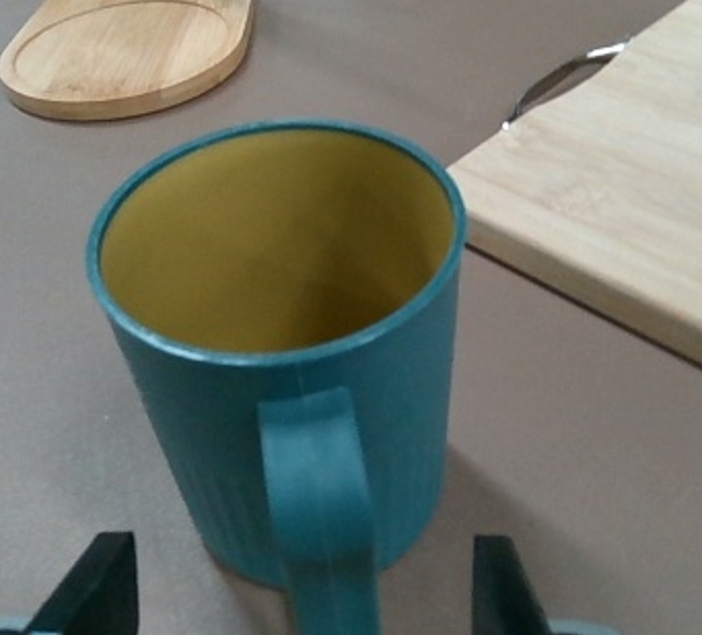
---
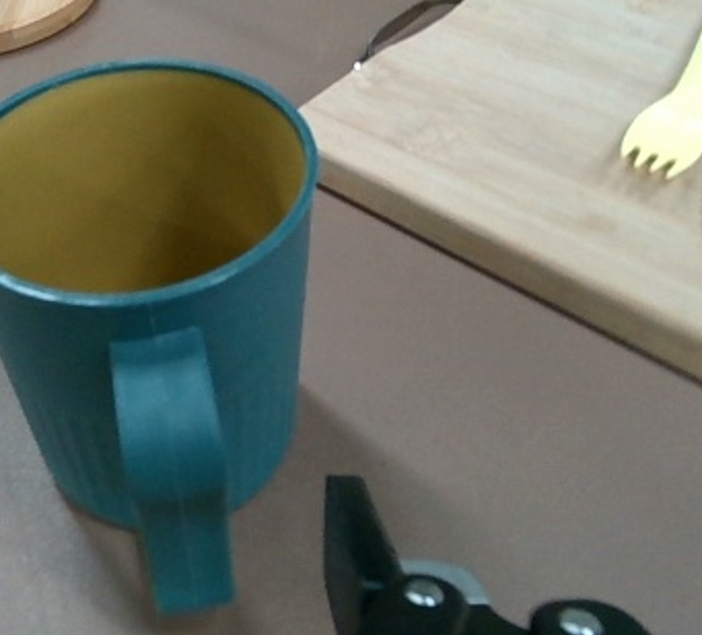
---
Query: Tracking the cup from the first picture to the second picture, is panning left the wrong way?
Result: no
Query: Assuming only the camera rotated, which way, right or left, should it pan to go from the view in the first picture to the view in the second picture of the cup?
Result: right
